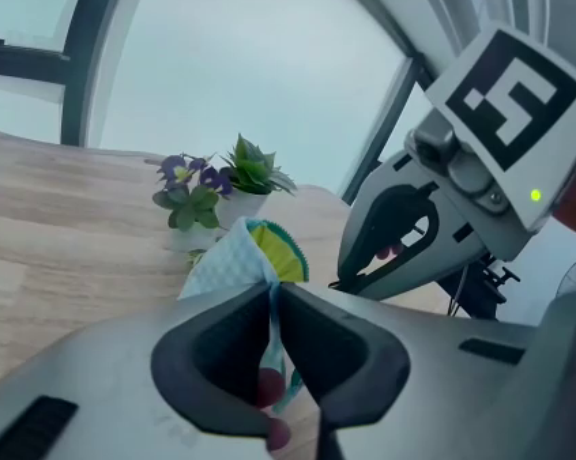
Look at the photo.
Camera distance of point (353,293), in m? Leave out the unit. 0.157
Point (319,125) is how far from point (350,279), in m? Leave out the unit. 1.126
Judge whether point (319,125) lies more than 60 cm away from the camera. Yes.
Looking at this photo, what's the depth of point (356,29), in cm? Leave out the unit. 75.9
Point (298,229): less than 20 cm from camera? No.
